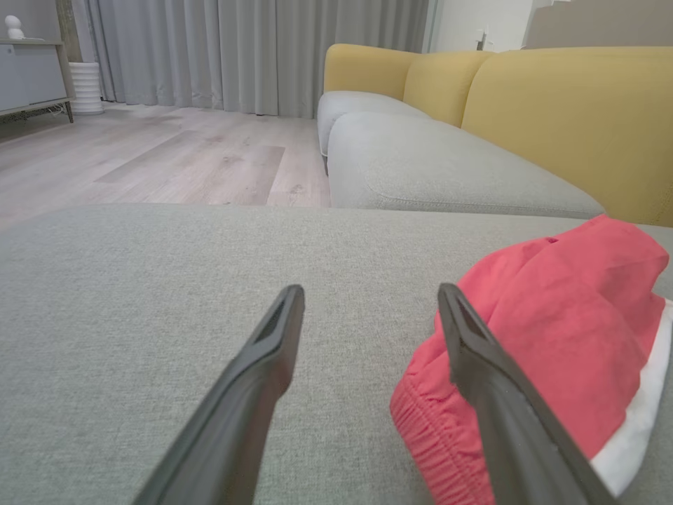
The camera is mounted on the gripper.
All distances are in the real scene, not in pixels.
The point at <152, 166> and the point at <182, 139> are 0.65 metres apart.
The estimated depth of the point at <182, 139> from the camera is 2.35 metres.
From the viewpoint of this photo, the point at <152, 166> is 1.78 metres away.
The distance from the point at <422, 431> to the point at <272, 239> is 0.25 metres.
From where the picture was taken, the point at <603, 205> is about 0.76 metres away.
Looking at the point at <261, 385> and the point at <422, 431>, what sits nearer the lens is the point at <261, 385>.
Depth comparison of the point at <128, 191> and the point at <272, 239>: the farther is the point at <128, 191>.
